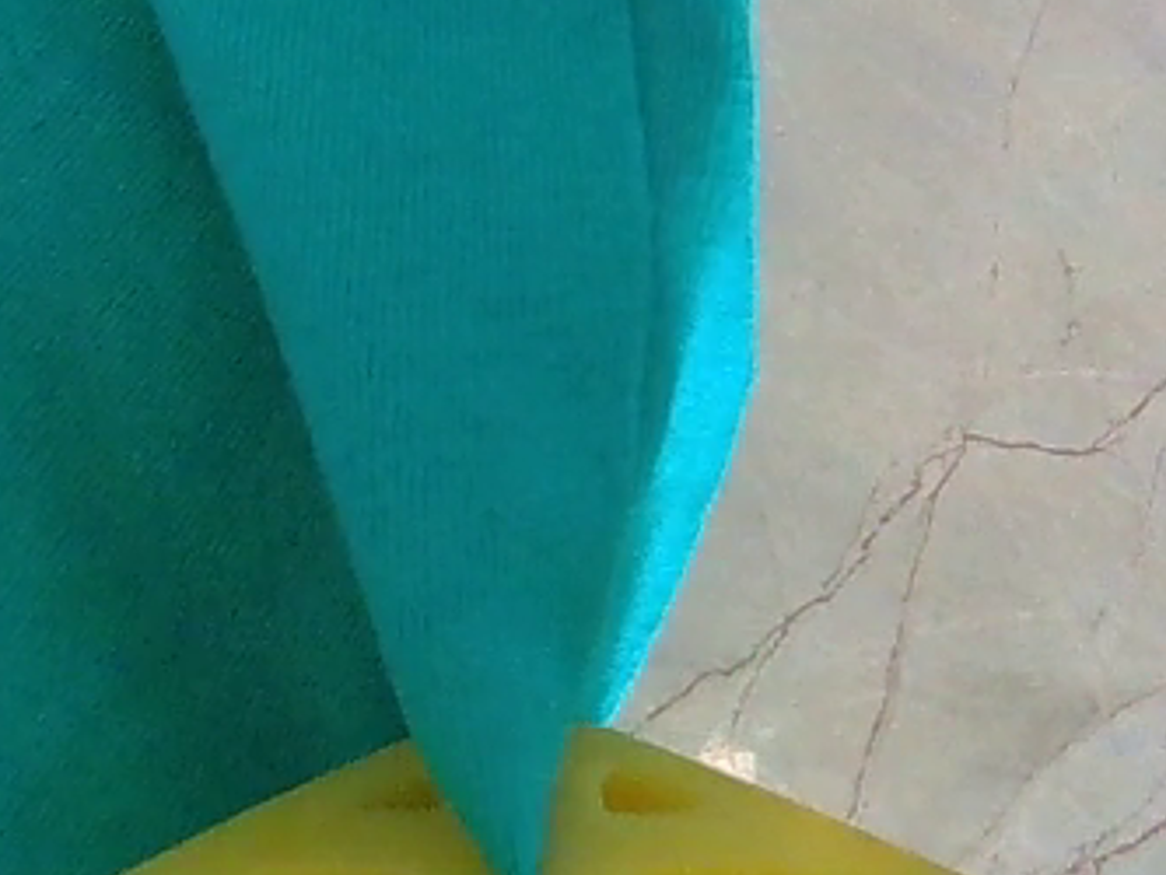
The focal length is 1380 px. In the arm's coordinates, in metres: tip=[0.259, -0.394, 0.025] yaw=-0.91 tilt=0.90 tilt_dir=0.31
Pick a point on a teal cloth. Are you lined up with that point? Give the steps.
Teal cloth: pixel (89, 89)
Going straight down, the gripper lands at: (506, 805)
Gap right in the picture ≈ -0.034 m
Gap up in the picture ≈ 0.048 m
Picture right, in the arm's axes = (cos(yaw), sin(yaw)) = (cos(-0.91), sin(-0.91)) = (0.614, -0.790)
Picture up, in the arm's axes = (-sin(yaw), cos(yaw)) = (0.790, 0.614)
Move = gap right × picture right + gap up × picture up = -0.034 × (0.614, -0.790) + 0.048 × (0.790, 0.614) = (0.017, 0.056) m
New position = tip + move = (0.259, -0.394) + (0.017, 0.056) = (0.276, -0.338) m
Distance to move = √(0.017² + 0.056²) = 0.059 m
Lined up (within 0.02 m)? 0.059 ≥ 0.02, so no
